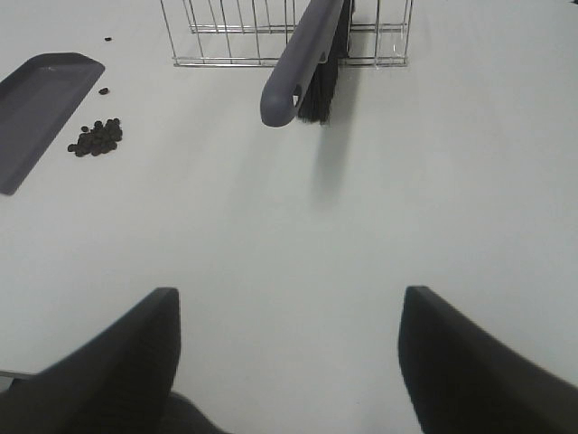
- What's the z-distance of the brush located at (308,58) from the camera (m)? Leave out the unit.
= 0.364
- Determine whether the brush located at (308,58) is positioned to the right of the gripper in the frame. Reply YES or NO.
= YES
